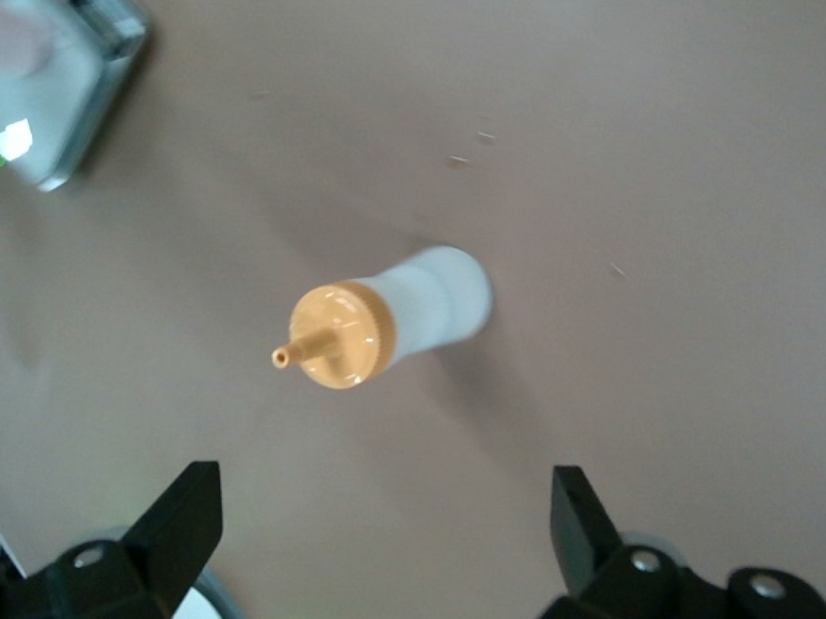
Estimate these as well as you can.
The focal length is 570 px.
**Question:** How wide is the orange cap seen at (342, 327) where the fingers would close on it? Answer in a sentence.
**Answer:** The orange cap seen at (342, 327) measures 5.5 centimeters across.

